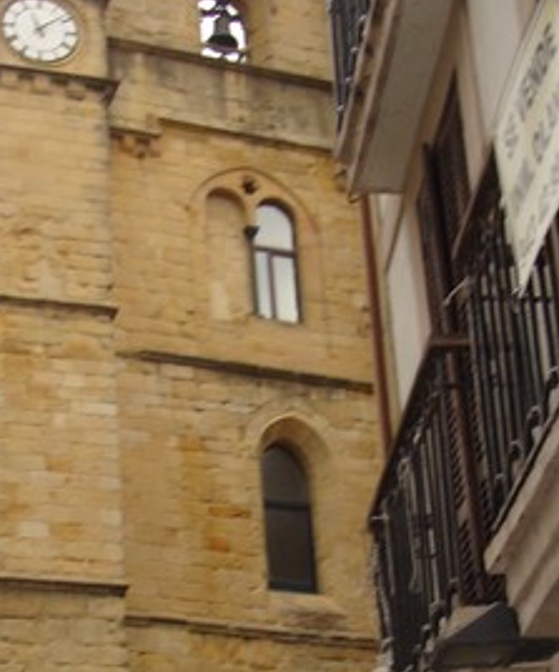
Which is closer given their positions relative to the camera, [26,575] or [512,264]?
[512,264]

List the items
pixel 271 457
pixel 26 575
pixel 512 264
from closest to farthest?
pixel 512 264 → pixel 26 575 → pixel 271 457

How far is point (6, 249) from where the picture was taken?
20384 millimetres

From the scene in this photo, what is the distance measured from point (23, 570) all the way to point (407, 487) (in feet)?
37.4

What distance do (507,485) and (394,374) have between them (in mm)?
4050

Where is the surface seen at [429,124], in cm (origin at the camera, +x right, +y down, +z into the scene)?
(65, -91, 861)

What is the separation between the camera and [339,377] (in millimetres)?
22294

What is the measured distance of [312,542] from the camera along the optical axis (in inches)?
841

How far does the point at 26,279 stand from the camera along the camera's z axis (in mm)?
20320

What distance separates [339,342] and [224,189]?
2.29 metres

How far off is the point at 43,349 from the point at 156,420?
166 cm

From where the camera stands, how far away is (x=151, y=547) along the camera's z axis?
2017 cm

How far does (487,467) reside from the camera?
6306 millimetres

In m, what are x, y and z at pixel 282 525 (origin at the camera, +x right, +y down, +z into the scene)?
(0.03, 2.05, 21.34)

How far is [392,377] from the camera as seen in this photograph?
33.8 ft

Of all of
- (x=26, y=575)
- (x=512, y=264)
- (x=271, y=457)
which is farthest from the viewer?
(x=271, y=457)

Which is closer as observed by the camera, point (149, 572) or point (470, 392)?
point (470, 392)

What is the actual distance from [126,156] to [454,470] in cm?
1537

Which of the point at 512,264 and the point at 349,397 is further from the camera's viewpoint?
the point at 349,397

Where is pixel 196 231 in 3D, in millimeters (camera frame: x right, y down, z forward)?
(-947, -1187, 22679)

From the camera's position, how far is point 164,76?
2355 cm

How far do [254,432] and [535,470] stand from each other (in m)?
16.4

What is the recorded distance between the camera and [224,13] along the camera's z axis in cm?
2563
